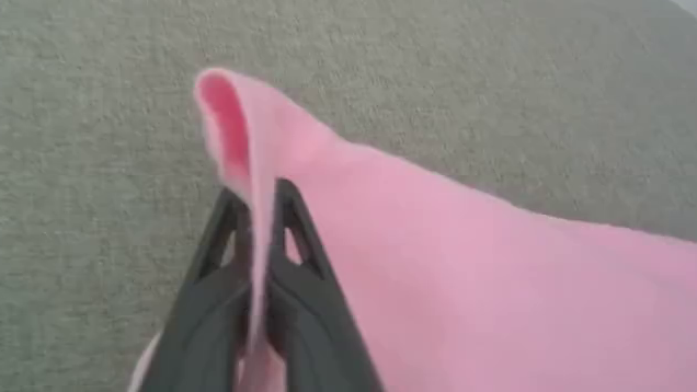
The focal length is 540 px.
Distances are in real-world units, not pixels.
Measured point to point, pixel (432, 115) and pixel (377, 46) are 1.7in apart.
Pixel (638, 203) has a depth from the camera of 12.7in.
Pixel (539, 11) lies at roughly 14.3in from the camera.
